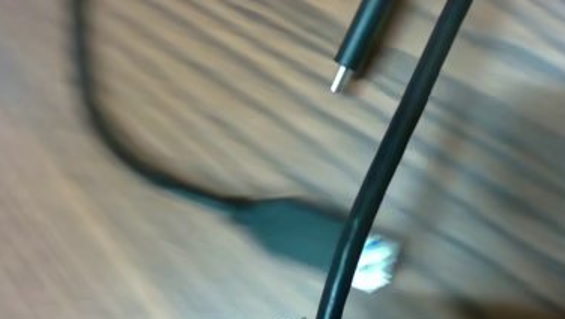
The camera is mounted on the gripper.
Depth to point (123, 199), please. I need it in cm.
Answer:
Maybe 16.6 centimeters.
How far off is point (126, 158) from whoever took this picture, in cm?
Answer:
About 16.6 centimeters.
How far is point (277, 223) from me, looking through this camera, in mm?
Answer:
Looks like 140 millimeters.
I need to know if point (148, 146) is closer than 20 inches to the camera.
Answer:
yes
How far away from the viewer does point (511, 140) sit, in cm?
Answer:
Close to 11.3 centimeters.
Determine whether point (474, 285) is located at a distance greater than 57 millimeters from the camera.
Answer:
yes
